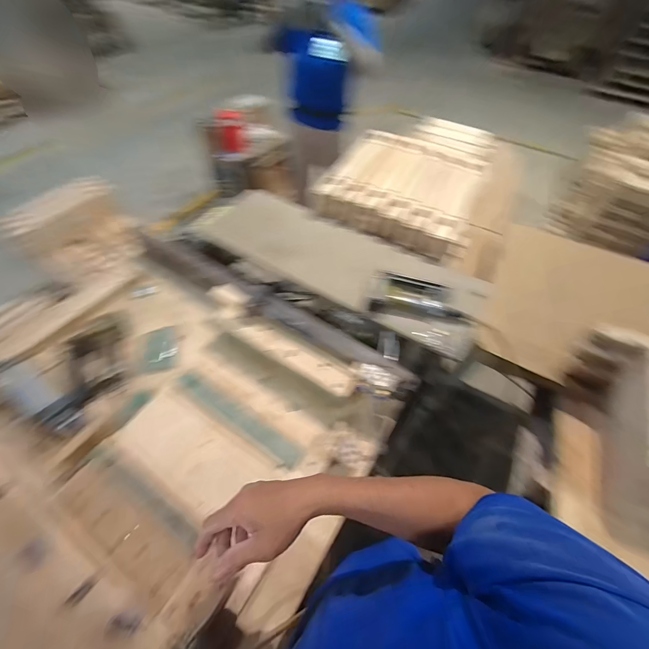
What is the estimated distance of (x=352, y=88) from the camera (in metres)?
1.40

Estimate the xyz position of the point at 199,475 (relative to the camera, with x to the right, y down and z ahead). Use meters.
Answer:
(-0.257, 0.311, 0.604)

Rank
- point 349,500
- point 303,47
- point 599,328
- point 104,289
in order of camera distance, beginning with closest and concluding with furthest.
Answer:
point 349,500 → point 599,328 → point 104,289 → point 303,47

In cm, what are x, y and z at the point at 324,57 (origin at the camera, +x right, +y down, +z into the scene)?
(-0.1, -120.0, 131.7)

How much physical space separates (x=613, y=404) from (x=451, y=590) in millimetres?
762

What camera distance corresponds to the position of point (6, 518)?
1.608ft

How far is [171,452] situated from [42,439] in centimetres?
28.7

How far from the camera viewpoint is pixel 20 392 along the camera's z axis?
2.223 ft

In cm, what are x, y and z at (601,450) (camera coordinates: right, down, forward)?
(65.6, 29.9, 69.5)

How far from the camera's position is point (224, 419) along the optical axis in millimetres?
668

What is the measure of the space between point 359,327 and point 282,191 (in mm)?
1711

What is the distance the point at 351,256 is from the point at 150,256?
2.117 feet

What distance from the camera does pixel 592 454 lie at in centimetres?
70.2

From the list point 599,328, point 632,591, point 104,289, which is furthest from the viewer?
point 104,289

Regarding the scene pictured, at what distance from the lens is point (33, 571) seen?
435 mm

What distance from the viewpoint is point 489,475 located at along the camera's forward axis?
4.030 feet

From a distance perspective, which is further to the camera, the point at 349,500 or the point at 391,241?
the point at 391,241

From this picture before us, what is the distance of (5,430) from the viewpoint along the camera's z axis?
627 millimetres

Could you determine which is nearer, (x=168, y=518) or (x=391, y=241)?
(x=168, y=518)

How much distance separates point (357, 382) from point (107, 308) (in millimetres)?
738

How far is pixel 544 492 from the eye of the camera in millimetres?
679

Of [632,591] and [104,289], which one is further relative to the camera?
[104,289]

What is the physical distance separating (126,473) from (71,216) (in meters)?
1.47
